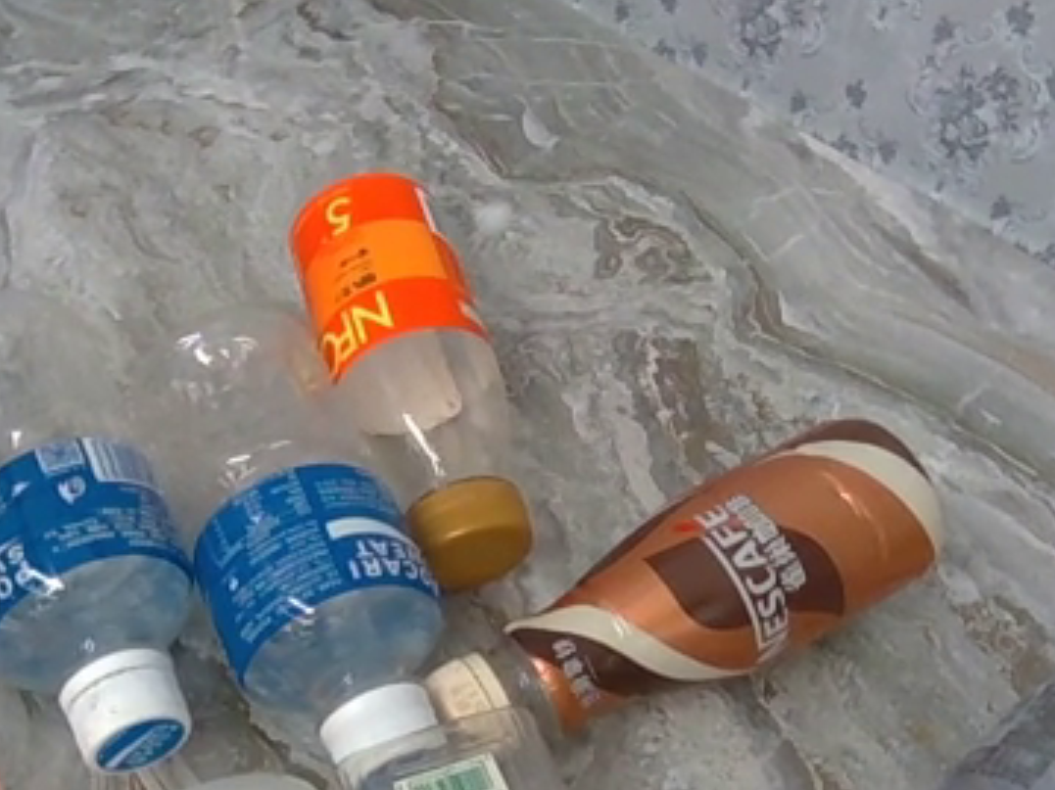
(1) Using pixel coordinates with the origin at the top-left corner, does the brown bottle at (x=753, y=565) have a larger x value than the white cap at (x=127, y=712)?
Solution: Yes
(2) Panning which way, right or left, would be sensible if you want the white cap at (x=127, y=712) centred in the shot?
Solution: Left
